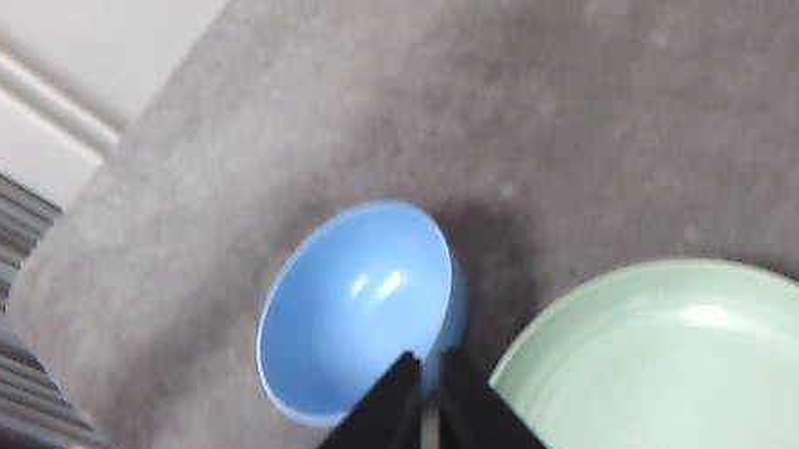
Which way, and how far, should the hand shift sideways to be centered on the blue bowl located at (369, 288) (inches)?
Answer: Around 1.4 in to the left.
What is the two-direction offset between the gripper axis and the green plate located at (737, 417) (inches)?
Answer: It's 5.5 in to the right and 6.2 in down.
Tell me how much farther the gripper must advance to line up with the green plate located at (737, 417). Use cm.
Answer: 19.8 cm more.
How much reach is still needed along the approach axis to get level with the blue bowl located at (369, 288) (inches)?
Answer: Roughly 14.0 in ahead of the tips.
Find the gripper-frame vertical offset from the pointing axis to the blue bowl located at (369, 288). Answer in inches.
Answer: The TCP, moving up or down in the gripper frame to center on the blue bowl located at (369, 288), needs to go 7.1 in down.
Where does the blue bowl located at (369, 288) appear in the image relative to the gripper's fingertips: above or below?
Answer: In the image, the blue bowl located at (369, 288) is above the gripper's fingertips.
